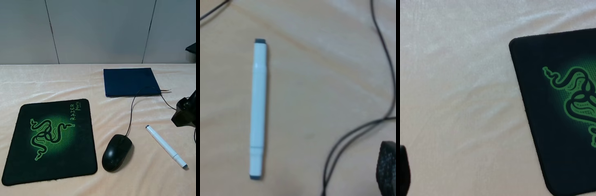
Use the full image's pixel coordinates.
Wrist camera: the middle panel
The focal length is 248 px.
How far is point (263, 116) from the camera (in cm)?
26.8
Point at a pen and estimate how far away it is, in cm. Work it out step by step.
Location: (258, 110)
Edges: (255, 179), (260, 39)
Apparent span = sqrt((260 - 255)^2 + (179 - 39)^2) = 140 px
Physical span ≈ 15.4 cm
Distance = focal length * physical span / apparent span = 248 * 15.4 / 140 = 27.3 cm
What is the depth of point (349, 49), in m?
0.277
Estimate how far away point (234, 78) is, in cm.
27.0
